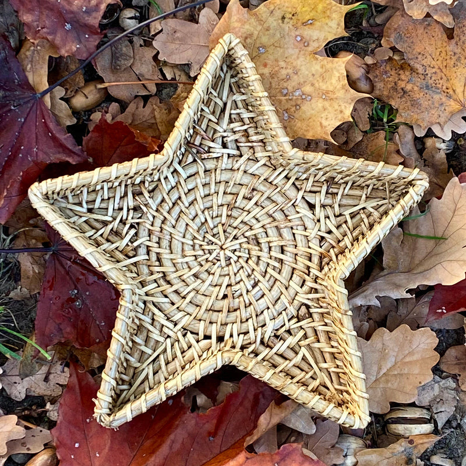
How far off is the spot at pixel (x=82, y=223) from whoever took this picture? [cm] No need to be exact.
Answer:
The depth is 39 cm.
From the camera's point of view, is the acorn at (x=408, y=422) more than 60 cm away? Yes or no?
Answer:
No
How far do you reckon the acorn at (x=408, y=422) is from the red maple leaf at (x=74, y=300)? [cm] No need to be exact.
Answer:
Roughly 20 cm.
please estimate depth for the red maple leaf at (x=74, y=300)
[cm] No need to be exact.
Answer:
Depth: 41 cm.
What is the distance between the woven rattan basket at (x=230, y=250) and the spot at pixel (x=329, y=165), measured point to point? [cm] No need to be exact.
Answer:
Roughly 7 cm.
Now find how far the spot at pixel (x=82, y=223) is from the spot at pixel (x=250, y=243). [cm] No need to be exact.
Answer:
It's about 9 cm.
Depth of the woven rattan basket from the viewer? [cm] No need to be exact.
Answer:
Estimated at 42 cm.
